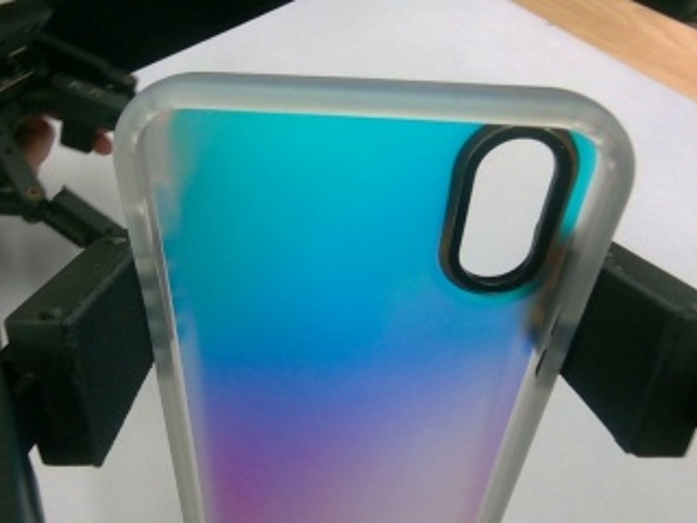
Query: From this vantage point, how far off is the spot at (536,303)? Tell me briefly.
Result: I'd estimate 80 millimeters.
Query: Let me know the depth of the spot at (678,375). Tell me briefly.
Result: Approximately 71 millimeters.
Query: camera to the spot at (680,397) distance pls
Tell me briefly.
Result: Approximately 73 millimeters.
